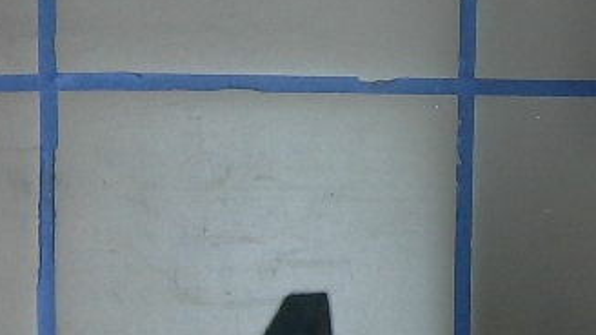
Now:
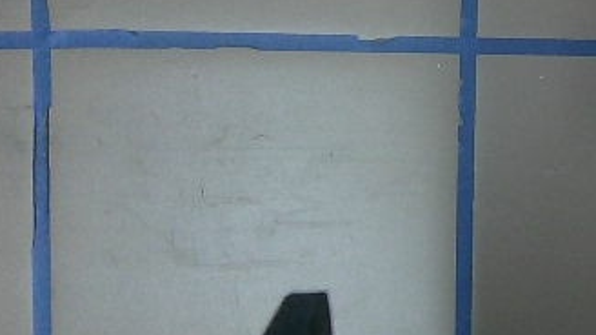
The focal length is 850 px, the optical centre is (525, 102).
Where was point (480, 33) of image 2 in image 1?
[478, 74]
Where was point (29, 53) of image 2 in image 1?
[36, 95]
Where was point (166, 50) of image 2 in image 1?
[170, 92]
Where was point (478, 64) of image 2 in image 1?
[476, 105]
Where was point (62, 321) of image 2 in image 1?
out of view
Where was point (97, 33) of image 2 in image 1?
[102, 76]
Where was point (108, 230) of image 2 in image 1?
[111, 269]
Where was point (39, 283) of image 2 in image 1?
[43, 321]
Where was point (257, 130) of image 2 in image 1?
[259, 170]
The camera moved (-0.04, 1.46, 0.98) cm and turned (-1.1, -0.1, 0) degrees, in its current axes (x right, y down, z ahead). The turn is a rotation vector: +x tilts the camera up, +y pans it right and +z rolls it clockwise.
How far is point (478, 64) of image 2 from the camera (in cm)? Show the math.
Same point in image 1: (476, 105)
Lens distortion: small
With the camera's turn undone = (476, 105) rotated by (1.1, 0.1, 0) degrees = (477, 89)
Shift in y = 89 - 64 = 25 px
Pixels from centre = 89 - 102 = -13 px
Depth = (focal length * move down - pixels from centre * move ahead) / shift = (850 * 1.46 - (-13) * 0.98) / 25 = (1241 - (-12.74)) / 25 = 1253.74 / 25 = 50.1 cm
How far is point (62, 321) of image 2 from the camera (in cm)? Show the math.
Same point in image 1: out of view, so can't triangulate
Depth ≈ 48.1 cm
